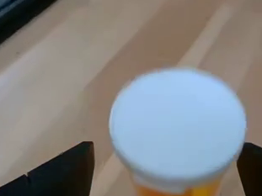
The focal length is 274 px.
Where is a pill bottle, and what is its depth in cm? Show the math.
Location: (179, 147)
Endpoints: (127, 169), (246, 120)
Apparent size = √((246 - 127)² + (169 - 120)²) = 129 px
Actual size ≈ 4.5 cm
Depth = focal length × actual size / apparent size = 274 × 4.5 / 129 = 9.6 cm
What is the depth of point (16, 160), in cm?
16.4
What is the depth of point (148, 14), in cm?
24.4
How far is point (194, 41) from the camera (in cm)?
21.6
